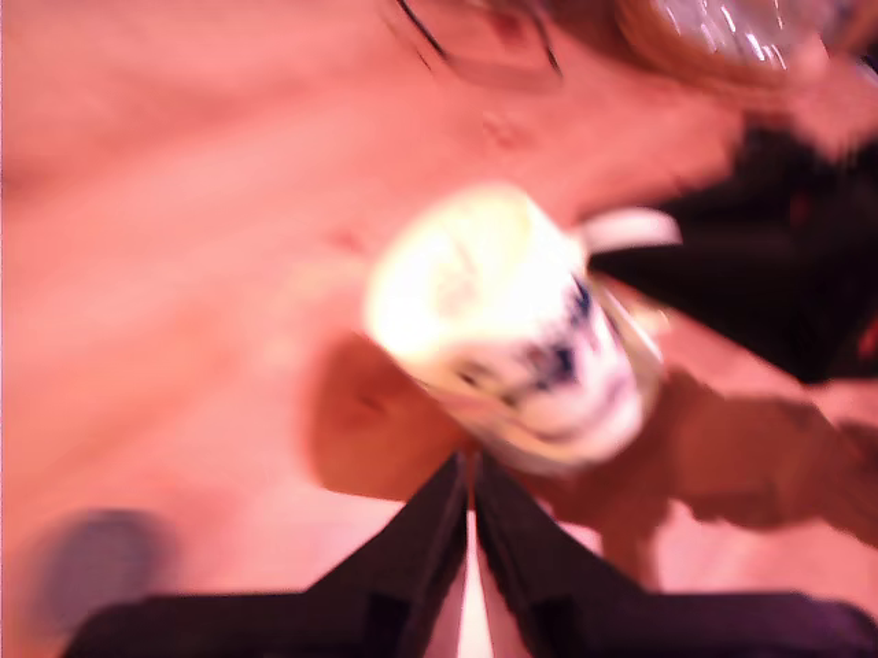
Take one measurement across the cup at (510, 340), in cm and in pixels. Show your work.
Real size ≈ 6.7 cm
Endpoints: (445, 408), (585, 265)
Size in pixels = √((585 - 445)² + (408 - 265)²) = 200 px
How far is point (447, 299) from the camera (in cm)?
19.7
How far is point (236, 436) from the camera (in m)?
0.246
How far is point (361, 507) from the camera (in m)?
0.241
